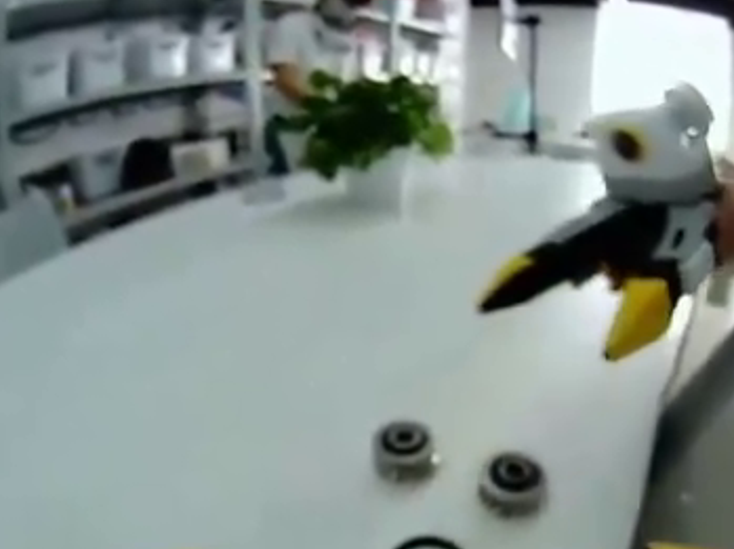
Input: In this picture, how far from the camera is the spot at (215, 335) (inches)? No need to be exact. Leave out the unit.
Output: 18
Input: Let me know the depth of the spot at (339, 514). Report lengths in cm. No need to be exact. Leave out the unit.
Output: 24
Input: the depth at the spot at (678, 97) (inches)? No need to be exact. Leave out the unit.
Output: 8
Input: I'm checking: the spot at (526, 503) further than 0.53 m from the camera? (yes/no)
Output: no
